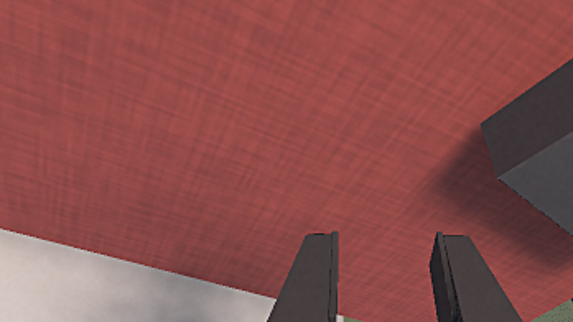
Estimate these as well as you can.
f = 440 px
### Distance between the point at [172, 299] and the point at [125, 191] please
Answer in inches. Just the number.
13.1

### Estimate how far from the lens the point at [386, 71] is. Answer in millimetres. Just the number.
157

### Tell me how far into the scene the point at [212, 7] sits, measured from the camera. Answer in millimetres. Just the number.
150

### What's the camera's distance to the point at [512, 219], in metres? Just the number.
0.205

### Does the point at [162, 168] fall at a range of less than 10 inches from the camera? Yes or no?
yes

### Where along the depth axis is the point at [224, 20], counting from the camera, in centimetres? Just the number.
15.2

